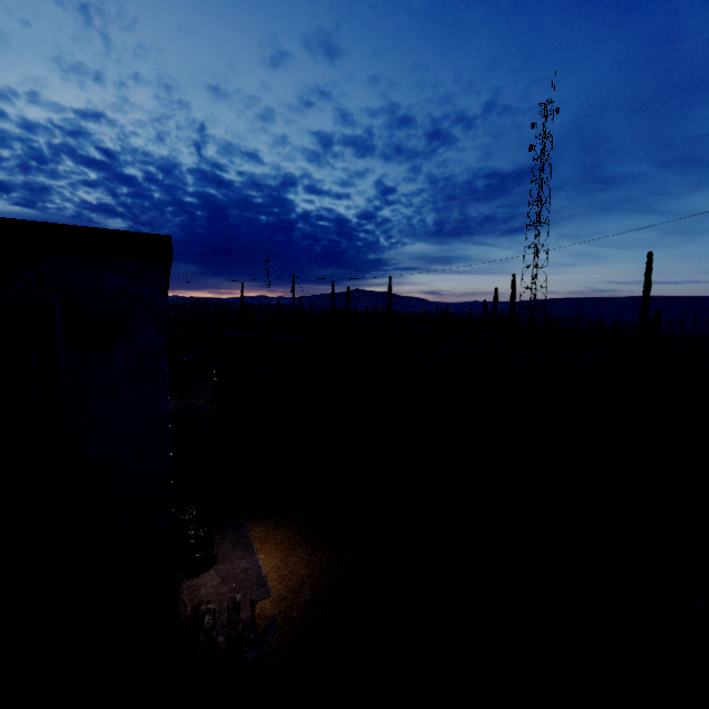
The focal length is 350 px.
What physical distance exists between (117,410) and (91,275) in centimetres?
134

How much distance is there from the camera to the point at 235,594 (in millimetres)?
5457

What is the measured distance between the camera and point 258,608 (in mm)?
5191

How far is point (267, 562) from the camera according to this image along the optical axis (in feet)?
20.3

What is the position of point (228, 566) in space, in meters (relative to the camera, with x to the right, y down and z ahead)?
(-2.15, 3.62, 6.05)

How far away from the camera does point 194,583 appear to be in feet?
18.6

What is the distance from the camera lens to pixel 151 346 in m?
3.66

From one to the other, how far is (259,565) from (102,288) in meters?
5.10

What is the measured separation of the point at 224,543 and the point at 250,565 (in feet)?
2.91

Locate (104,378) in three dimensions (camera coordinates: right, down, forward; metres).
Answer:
(-2.47, 0.24, 3.51)

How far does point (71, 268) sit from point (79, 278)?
0.34 ft

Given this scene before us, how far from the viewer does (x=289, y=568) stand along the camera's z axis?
6.05 m

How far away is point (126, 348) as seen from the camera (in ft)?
11.7

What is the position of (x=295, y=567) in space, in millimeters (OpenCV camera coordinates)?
(-1016, 3654, 6074)

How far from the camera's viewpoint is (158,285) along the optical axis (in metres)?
3.64

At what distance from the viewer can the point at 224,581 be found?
225 inches
